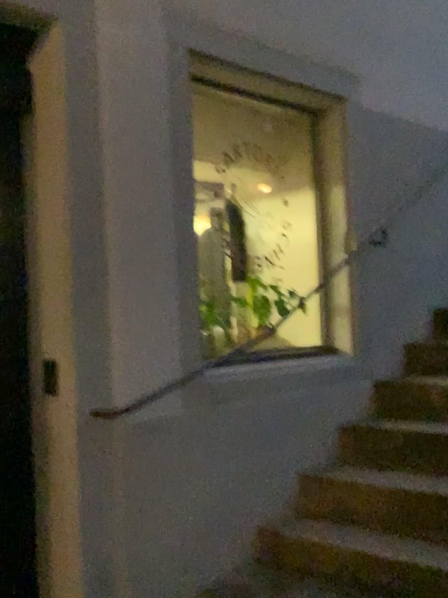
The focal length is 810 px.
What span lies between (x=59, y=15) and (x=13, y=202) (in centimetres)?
64

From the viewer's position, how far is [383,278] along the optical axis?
4120 millimetres

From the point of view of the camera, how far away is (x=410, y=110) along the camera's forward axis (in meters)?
4.39

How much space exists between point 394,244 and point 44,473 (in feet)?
7.45

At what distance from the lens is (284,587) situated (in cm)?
304

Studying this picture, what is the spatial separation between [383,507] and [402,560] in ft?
1.41

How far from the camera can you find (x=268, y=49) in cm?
351

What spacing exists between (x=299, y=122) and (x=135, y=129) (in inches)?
57.8

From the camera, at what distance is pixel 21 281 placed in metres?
2.80

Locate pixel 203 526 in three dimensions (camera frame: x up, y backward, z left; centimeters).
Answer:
(-86, -306, 8)

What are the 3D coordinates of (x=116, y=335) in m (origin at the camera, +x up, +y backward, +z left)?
(-0.13, -2.77, 0.37)

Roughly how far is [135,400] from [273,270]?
143cm

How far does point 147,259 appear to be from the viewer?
290 centimetres

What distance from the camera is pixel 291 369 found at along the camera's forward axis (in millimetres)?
3519

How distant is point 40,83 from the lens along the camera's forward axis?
2.74m

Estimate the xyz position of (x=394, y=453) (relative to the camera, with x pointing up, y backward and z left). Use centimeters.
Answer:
(-69, -359, -76)

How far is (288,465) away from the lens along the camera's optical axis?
3.49 metres
